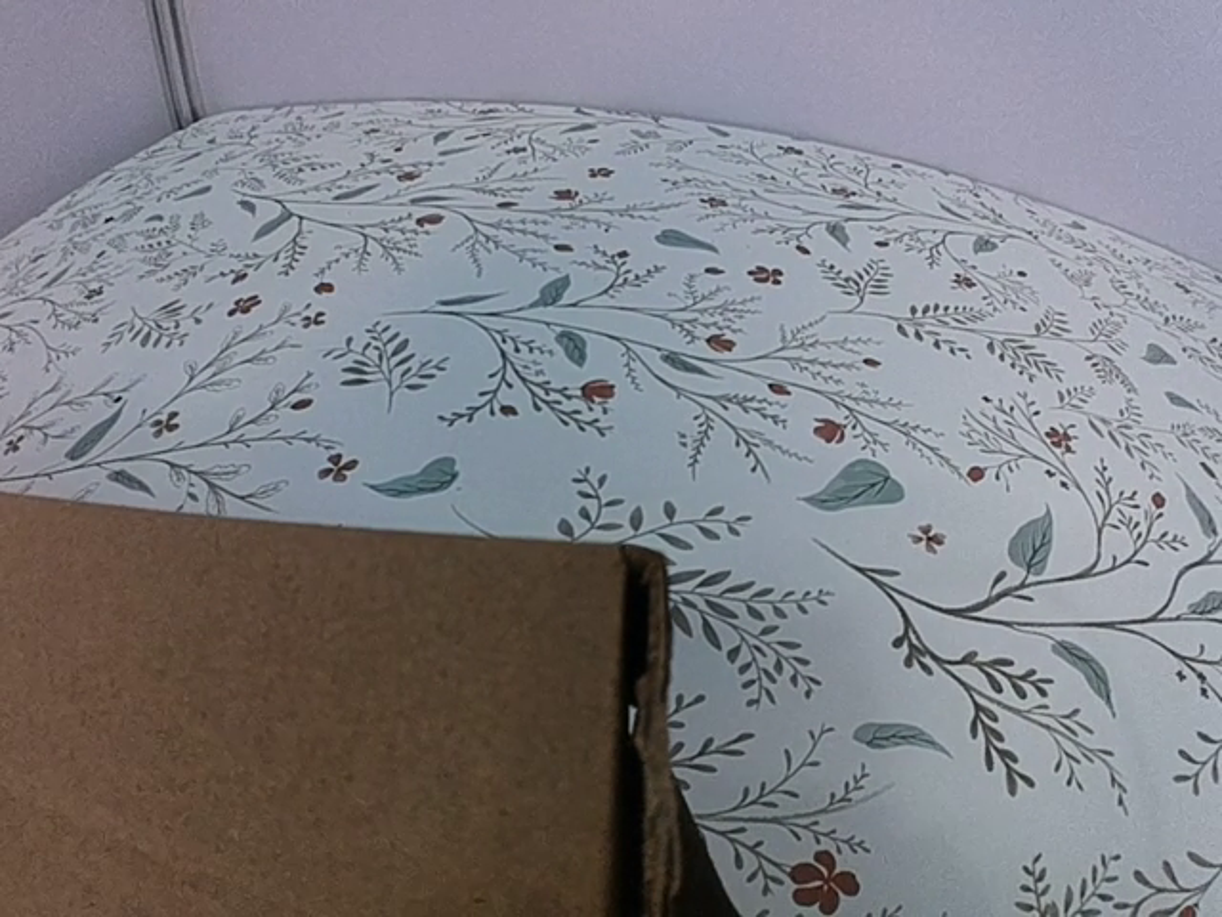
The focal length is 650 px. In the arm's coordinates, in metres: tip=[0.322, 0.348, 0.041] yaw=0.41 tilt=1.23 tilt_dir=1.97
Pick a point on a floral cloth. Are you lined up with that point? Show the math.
Floral cloth: at (902, 402)
Where the gripper would land if it went straight down: (619, 835)
Error right in the image ≈ 0.104 m
Error up in the image ≈ 0.137 m
Image right, in the arm's axes = (cos(yaw), sin(yaw)) = (cos(0.41), sin(0.41)) = (0.917, 0.399)
Image up, in the arm's axes = (-sin(yaw), cos(yaw)) = (-0.399, 0.917)
Move = error right × image right + error up × image up = 0.104 × (0.917, 0.399) + 0.137 × (-0.399, 0.917) = (0.041, 0.167) m
Goal = tip + move = (0.322, 0.348) + (0.041, 0.167) = (0.363, 0.515) m
Distance to move = √(0.041² + 0.167²) = 0.172 m
Lined up (within 0.02 m)? 0.172 ≥ 0.02, so no
